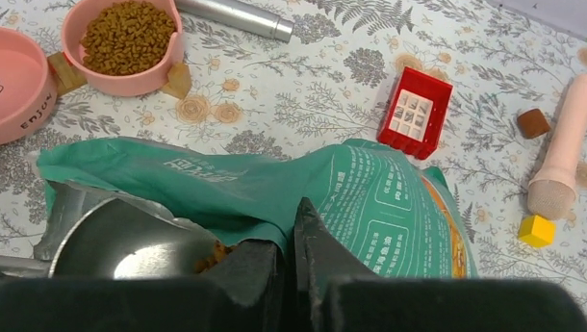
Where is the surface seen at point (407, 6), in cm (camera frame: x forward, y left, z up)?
(60.0, -16.6, 23.3)

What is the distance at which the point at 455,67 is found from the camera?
1.858 ft

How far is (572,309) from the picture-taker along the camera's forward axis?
1.30 inches

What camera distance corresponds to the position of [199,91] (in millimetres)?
498

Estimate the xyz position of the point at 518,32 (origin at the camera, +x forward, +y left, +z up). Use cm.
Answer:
(60.9, -33.4, 19.9)

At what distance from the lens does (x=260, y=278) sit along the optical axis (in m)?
0.079

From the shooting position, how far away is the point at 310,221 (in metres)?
0.117

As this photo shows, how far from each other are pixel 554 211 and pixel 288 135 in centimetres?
31.3

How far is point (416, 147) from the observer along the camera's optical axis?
48.1cm

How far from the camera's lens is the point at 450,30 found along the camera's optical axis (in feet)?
1.942

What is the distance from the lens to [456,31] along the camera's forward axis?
0.594 meters

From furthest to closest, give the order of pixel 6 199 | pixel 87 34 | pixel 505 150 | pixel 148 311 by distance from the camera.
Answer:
pixel 505 150 → pixel 87 34 → pixel 6 199 → pixel 148 311

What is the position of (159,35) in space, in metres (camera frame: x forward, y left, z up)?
(0.464, 0.151, 0.147)

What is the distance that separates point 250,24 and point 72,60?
21.0 cm

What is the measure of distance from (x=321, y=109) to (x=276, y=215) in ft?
1.320

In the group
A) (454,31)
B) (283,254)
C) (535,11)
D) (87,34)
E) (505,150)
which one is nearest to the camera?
(283,254)

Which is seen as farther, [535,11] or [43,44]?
[535,11]

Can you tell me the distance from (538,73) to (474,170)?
202 millimetres

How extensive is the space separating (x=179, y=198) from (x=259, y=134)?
34.7cm

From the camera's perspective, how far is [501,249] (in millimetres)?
471

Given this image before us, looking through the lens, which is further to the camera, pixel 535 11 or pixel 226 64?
pixel 535 11

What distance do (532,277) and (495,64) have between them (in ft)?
0.944

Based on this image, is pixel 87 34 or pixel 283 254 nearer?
pixel 283 254
